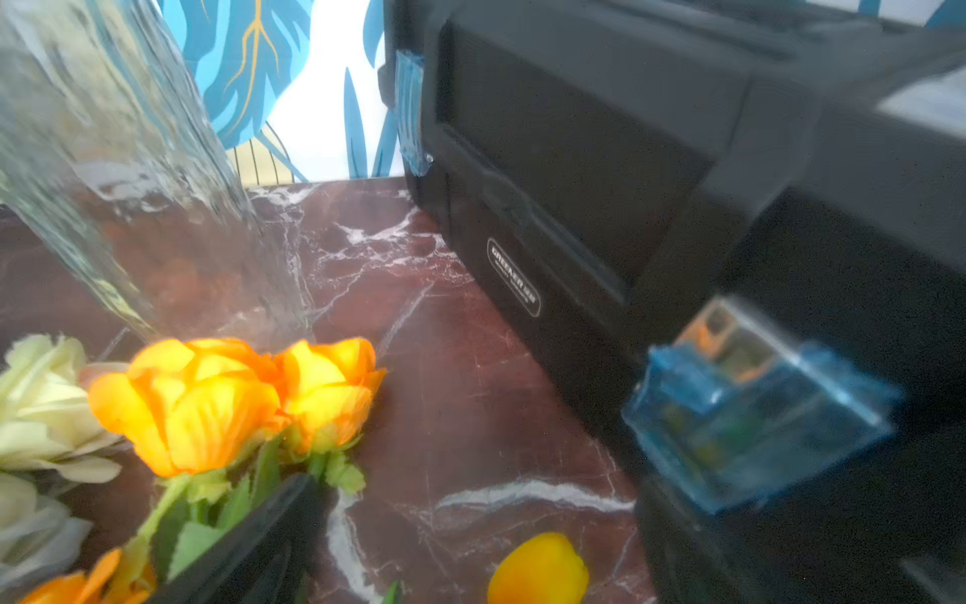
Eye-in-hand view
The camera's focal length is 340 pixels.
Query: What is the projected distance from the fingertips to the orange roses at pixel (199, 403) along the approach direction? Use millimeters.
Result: 50 mm more.
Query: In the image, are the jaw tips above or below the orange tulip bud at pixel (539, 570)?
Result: In the image, the jaw tips are above the orange tulip bud at pixel (539, 570).
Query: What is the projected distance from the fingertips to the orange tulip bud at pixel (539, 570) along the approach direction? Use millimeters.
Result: 23 mm more.
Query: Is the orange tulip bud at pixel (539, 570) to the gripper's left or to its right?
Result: Hmm, right.
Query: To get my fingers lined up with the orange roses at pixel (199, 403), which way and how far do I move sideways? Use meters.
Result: It's 0.122 m left.
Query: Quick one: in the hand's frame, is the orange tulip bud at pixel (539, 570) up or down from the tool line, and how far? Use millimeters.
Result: It's 82 mm down.
